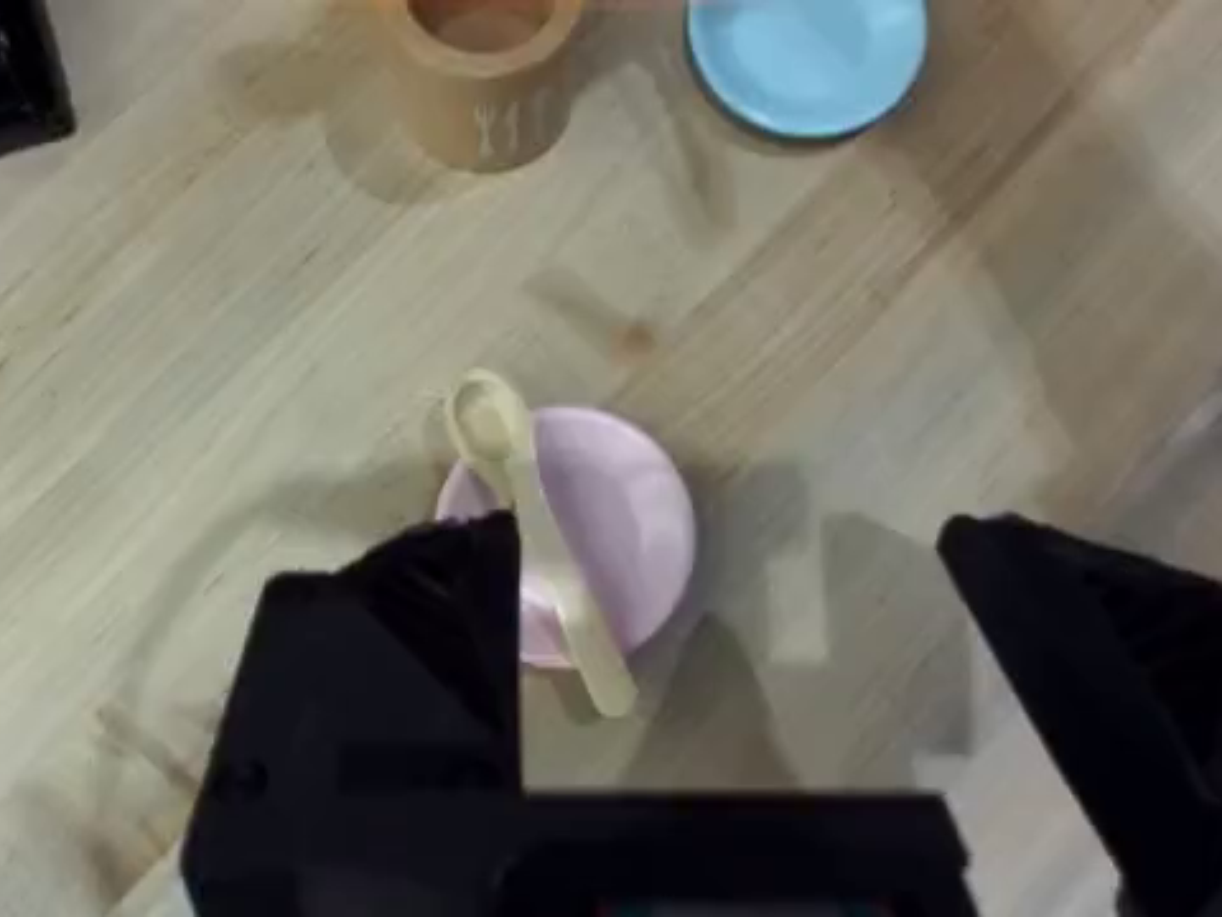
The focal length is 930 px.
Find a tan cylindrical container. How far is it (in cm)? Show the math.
Position in the image: (487, 100)
Endpoints: (395, 85), (568, 85)
Span in pixels = 568 - 395 = 173 px
Physical span ≈ 5.2 cm
Distance = focal length * physical span / span in pixels = 930 * 5.2 / 173 = 28.0 cm
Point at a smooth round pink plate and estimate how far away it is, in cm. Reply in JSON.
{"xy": [612, 482], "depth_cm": 29.1}
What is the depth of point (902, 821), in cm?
9.4
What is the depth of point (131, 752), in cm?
27.8
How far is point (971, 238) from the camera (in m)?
0.312
